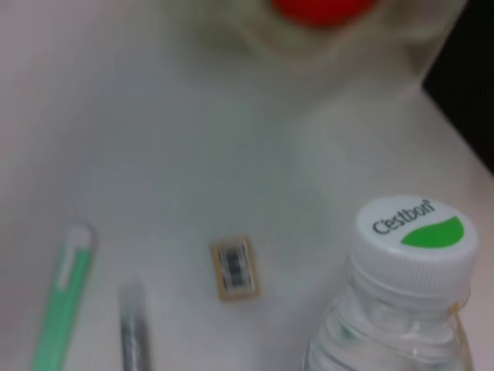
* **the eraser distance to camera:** 10.6 inches
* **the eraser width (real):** 0.9 inches
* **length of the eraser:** 1.4 inches
